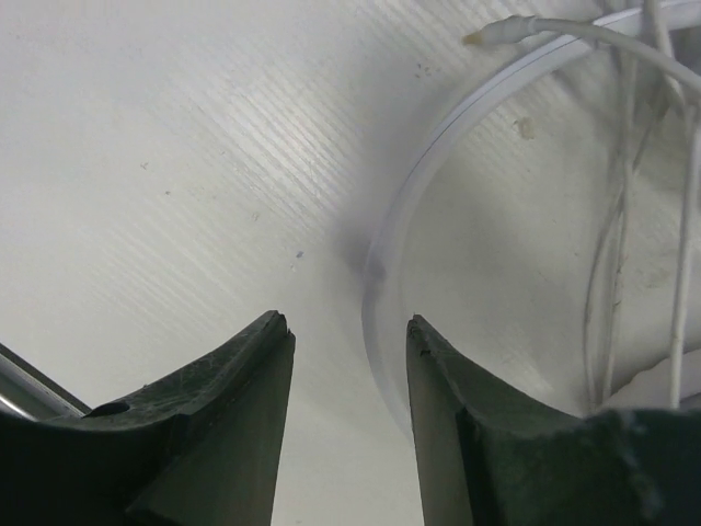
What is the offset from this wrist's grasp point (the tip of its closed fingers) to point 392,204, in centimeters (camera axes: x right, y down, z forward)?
(1.8, -4.1, 3.5)

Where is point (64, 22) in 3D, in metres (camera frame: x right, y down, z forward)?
(-0.106, -0.089, 0.177)

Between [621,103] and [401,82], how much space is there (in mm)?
75

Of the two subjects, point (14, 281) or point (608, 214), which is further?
point (14, 281)

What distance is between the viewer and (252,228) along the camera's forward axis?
197 mm

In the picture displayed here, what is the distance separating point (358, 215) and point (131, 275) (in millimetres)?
108

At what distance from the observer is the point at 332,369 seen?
218mm

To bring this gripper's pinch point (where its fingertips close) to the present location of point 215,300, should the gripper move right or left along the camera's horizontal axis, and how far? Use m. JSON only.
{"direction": "left", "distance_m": 0.059}

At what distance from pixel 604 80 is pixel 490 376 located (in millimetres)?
119

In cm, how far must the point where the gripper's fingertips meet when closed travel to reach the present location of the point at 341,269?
5.2

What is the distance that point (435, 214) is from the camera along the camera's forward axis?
18.3cm

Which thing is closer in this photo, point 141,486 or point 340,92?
point 141,486

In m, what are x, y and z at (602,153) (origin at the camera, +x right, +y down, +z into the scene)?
(0.089, -0.038, 0.165)

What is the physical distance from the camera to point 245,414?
9.7 cm

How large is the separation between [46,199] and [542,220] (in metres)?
0.21

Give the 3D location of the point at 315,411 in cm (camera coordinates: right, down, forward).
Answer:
(-1.7, 7.2, 22.9)

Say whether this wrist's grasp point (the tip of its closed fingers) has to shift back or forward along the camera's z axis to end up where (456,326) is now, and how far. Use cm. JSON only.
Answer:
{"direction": "forward", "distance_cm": 5.0}

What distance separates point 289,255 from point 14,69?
12.9cm

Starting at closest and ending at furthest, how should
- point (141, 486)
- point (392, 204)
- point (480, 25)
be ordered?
point (141, 486) < point (480, 25) < point (392, 204)

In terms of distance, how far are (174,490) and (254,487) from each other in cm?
4.6

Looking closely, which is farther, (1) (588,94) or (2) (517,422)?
(1) (588,94)

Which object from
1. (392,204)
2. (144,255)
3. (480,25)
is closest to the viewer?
(480,25)

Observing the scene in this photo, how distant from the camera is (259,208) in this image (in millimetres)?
193

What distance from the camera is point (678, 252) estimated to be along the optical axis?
174 mm

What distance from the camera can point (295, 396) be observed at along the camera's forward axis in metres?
0.23

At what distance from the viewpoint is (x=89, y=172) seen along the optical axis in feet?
0.65

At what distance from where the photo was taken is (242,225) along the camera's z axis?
7.77 inches
